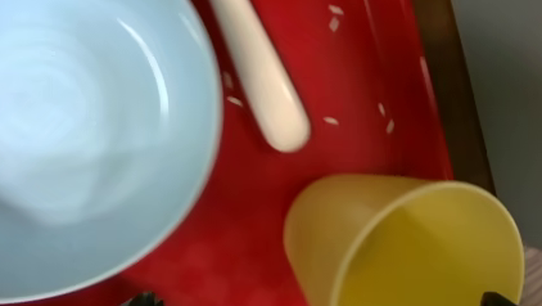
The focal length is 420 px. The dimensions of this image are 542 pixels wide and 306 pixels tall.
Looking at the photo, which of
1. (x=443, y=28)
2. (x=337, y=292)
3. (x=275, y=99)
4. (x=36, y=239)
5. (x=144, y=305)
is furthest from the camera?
(x=443, y=28)

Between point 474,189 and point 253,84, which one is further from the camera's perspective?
point 253,84

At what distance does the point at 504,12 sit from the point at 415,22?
0.044 m

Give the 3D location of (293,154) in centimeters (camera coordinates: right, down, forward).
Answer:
(1.1, 0.1, 19.9)

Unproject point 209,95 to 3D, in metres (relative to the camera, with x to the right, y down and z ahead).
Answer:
(-0.019, -0.018, 0.139)

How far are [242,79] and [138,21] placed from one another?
46mm

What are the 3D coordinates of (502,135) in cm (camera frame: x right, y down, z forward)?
(12.8, -1.0, 21.7)

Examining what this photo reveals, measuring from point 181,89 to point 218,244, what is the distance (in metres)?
0.072

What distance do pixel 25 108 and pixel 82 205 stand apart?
0.042m

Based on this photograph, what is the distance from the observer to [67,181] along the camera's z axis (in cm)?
17.6

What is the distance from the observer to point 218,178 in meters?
0.191

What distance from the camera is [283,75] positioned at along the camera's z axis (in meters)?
0.186

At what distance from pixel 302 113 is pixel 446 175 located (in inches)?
3.33

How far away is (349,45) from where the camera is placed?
7.86 inches

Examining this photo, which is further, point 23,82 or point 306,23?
point 306,23

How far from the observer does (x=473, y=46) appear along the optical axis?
0.214 m

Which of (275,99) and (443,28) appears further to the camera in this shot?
(443,28)

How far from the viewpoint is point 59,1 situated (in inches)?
6.38

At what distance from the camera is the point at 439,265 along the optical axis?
164mm

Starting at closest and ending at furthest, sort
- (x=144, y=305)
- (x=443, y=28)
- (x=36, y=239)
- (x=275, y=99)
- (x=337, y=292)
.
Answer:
(x=144, y=305) → (x=337, y=292) → (x=36, y=239) → (x=275, y=99) → (x=443, y=28)

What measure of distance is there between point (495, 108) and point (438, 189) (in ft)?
0.389

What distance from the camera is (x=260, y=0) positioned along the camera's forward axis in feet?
0.611

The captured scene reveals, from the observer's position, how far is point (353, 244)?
0.385ft
